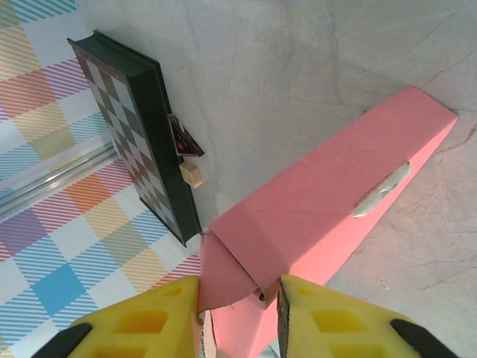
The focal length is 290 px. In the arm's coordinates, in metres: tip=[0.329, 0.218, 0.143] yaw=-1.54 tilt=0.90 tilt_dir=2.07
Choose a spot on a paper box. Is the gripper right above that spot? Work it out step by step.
Paper box: at (299, 227)
Spot straight below the gripper: (242, 288)
Error right in the picture ~ -0.001 m
Error up in the picture ~ 0.004 m
Picture right, in the arm's axes = (cos(yaw), sin(yaw)) = (cos(-1.54), sin(-1.54)) = (0.031, -1.000)
Picture up, in the arm's axes = (-sin(yaw), cos(yaw)) = (1.000, 0.031)
Move = error right * picture right + error up * picture up = -0.001 * (0.031, -1.000) + 0.004 * (1.000, 0.031) = (0.004, 0.001) m
Goal = tip + move = (0.329, 0.218) + (0.004, 0.001) = (0.333, 0.219) m
Length of the move = sqrt(0.004**2 + 0.001**2) = 0.004 m
Lined up (within 0.02 m)? 0.004 < 0.02, so yes
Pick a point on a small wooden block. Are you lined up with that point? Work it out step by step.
Small wooden block: at (191, 174)
Spot straight below the gripper: (242, 288)
Error right in the picture ~ -0.234 m
Error up in the picture ~ -0.209 m (measured parallel to the ground, though from here the point appears above the landing spot)
Picture right, in the arm's axes = (cos(yaw), sin(yaw)) = (cos(-1.54), sin(-1.54)) = (0.031, -1.000)
Picture up, in the arm's axes = (-sin(yaw), cos(yaw)) = (1.000, 0.031)
Move = error right * picture right + error up * picture up = -0.234 * (0.031, -1.000) + (-0.209) * (1.000, 0.031) = (-0.216, 0.228) m
Goal = tip + move = (0.329, 0.218) + (-0.216, 0.228) = (0.113, 0.446) m
Length of the move = sqrt((-0.216)**2 + 0.228**2) = 0.314 m
Lined up (within 0.02 m)? 0.314 >= 0.02, so no
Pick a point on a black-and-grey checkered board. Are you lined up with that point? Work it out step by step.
Black-and-grey checkered board: at (112, 95)
Spot straight below the gripper: (242, 288)
Error right in the picture ~ -0.354 m
Error up in the picture ~ -0.120 m (measured parallel to the ground, though from here the point appears above the landing spot)
Picture right, in the arm's axes = (cos(yaw), sin(yaw)) = (cos(-1.54), sin(-1.54)) = (0.031, -1.000)
Picture up, in the arm's axes = (-sin(yaw), cos(yaw)) = (1.000, 0.031)
Move = error right * picture right + error up * picture up = -0.354 * (0.031, -1.000) + (-0.120) * (1.000, 0.031) = (-0.131, 0.350) m
Goal = tip + move = (0.329, 0.218) + (-0.131, 0.350) = (0.198, 0.568) m
Length of the move = sqrt((-0.131)**2 + 0.350**2) = 0.374 m
Lined up (within 0.02 m)? 0.374 >= 0.02, so no
